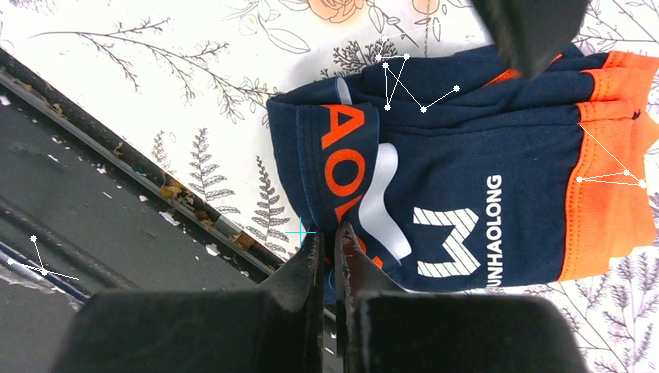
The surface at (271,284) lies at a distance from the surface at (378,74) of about 104 millimeters.
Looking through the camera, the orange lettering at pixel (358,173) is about 133 millimeters away.
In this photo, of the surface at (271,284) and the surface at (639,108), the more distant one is the surface at (639,108).
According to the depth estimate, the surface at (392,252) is 156 millimeters from the camera.
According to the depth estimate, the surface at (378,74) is 147 millimeters from the camera.
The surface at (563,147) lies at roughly 137 millimeters from the camera.
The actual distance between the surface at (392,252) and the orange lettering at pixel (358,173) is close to 45 millimeters.
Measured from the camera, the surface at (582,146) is 135 millimeters away.
